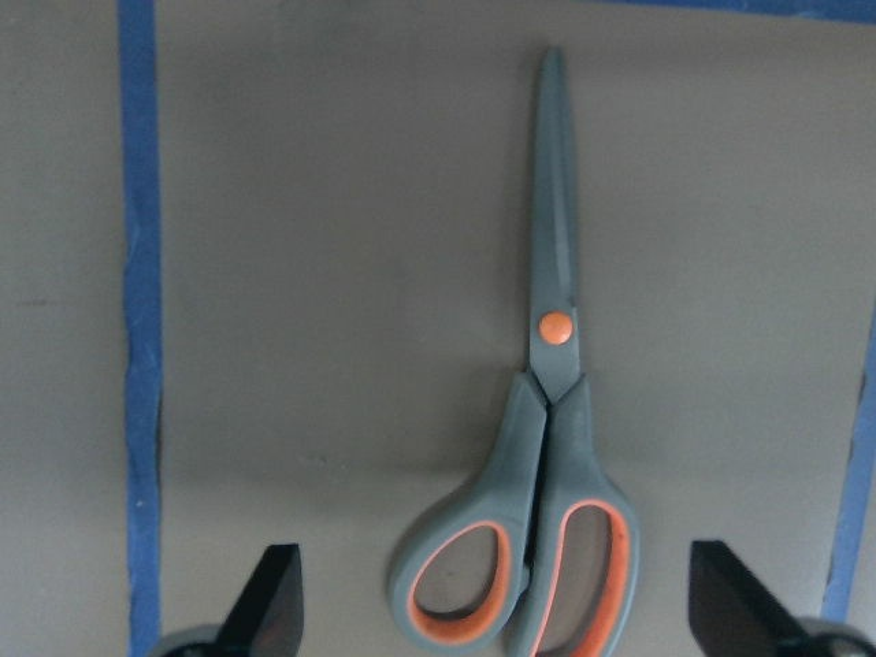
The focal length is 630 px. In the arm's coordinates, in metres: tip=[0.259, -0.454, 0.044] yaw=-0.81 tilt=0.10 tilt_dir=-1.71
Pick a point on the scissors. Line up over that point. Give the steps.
Scissors: at (548, 451)
Spot straight below the gripper: (473, 490)
Offset right in the picture: about 0.024 m
Offset up in the picture: about 0.012 m
Picture right, in the arm's axes = (cos(yaw), sin(yaw)) = (cos(-0.81), sin(-0.81)) = (0.689, -0.724)
Picture up, in the arm's axes = (-sin(yaw), cos(yaw)) = (0.724, 0.689)
Move = offset right * picture right + offset up * picture up = 0.024 * (0.689, -0.724) + 0.012 * (0.724, 0.689) = (0.025, -0.009) m
Target = tip + move = (0.259, -0.454) + (0.025, -0.009) = (0.284, -0.463) m
Length of the move = sqrt(0.025^2 + (-0.009)^2) = 0.027 m
Lined up before the move (within 0.02 m)? 0.027 >= 0.02, so no
